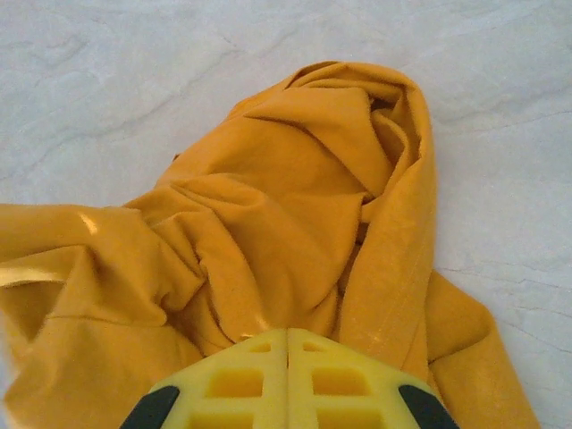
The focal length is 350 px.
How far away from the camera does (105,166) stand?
1.176 ft

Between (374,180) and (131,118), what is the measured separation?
26.0cm

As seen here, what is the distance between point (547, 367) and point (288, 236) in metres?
0.173

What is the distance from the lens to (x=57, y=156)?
1.267 feet

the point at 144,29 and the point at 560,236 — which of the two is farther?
the point at 144,29

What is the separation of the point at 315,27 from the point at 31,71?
0.361 m

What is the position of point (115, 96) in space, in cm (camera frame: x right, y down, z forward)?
(-17.6, -12.7, 37.1)

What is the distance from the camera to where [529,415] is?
19.1cm

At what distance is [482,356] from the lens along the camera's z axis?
203mm

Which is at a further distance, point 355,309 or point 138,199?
point 138,199

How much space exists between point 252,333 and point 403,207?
4.29 inches

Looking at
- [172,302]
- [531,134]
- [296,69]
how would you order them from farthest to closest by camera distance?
1. [296,69]
2. [531,134]
3. [172,302]

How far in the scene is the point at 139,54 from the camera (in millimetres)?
368

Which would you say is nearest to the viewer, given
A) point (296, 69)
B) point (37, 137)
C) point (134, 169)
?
point (296, 69)

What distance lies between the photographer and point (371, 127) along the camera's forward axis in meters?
0.217

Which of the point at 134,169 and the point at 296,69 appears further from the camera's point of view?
the point at 134,169

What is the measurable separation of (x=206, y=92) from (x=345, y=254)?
212 millimetres

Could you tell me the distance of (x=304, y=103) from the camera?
0.230 m

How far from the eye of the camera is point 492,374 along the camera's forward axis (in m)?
0.198

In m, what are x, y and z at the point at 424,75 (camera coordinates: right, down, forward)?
(0.106, -0.105, 0.261)

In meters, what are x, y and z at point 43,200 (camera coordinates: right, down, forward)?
(-0.262, -0.017, 0.382)

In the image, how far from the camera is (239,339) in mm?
194
